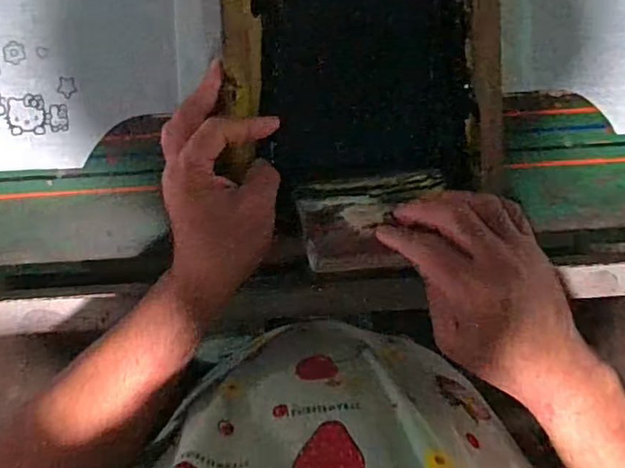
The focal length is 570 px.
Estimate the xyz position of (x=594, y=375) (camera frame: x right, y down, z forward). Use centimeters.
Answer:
(18.6, 9.4, 39.7)

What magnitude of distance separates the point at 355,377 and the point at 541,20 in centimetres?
34.7

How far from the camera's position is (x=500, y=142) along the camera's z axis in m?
0.487

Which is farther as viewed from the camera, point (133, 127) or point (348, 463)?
point (133, 127)

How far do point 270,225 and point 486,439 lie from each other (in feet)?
0.698

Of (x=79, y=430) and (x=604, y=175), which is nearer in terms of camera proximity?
(x=79, y=430)

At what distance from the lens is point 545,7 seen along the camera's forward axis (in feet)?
1.664

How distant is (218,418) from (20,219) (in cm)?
25.4

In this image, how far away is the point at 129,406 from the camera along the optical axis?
0.399 metres

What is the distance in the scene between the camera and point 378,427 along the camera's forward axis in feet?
1.248

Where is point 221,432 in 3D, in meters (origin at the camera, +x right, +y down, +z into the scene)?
(-0.061, 0.133, 0.382)

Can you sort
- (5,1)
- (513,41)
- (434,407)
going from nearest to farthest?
1. (434,407)
2. (5,1)
3. (513,41)

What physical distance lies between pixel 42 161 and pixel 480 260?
36.7 cm

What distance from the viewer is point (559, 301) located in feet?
1.312

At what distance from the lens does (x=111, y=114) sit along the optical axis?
484mm

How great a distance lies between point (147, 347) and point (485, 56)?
35.2 centimetres

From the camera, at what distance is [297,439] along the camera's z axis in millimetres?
376

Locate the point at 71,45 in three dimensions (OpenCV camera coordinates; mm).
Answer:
(-208, -163, 473)

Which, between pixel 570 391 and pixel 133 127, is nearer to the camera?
pixel 570 391

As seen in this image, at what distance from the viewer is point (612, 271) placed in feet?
1.803

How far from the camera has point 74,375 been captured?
15.84 inches

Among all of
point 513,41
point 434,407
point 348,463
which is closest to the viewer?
point 348,463

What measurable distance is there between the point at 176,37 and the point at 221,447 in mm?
337
